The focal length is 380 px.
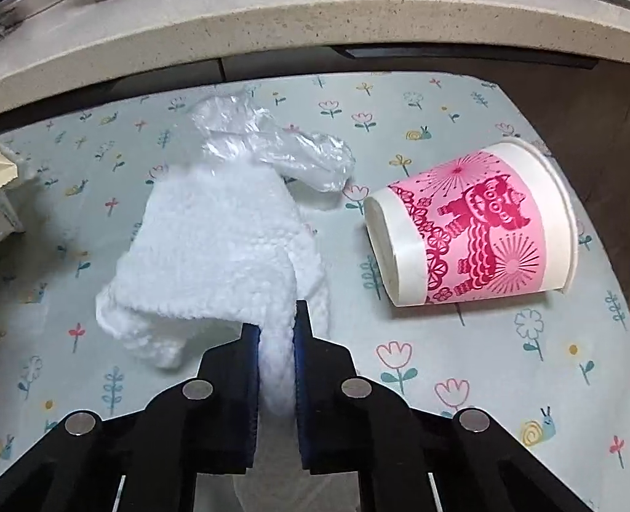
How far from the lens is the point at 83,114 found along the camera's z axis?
31.3cm

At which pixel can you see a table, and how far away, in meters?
(490, 362), 0.151 meters

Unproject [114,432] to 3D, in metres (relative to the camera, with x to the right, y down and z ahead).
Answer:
(-0.042, 0.039, 0.068)

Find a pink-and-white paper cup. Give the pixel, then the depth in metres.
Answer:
[472,227], 0.140 metres

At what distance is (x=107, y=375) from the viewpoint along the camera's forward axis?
0.518ft

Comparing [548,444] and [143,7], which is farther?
[143,7]

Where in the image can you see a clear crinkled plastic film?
[275,147]

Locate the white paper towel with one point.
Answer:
(213,252)

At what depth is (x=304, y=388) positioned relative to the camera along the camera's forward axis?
8.4 centimetres

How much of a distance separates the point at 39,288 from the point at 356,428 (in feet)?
0.696

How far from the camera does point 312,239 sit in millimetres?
157

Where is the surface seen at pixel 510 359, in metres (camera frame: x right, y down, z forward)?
(0.088, 0.047, 0.150)

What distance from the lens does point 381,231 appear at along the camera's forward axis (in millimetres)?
161

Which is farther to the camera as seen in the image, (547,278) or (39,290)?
(39,290)

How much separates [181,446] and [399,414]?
0.043 m

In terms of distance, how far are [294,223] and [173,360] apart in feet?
0.261

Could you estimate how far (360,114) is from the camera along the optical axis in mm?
265

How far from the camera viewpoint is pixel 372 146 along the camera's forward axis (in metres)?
0.241

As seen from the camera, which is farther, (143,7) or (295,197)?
(143,7)

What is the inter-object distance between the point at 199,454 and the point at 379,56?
1.065ft

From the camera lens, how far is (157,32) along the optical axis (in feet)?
0.864
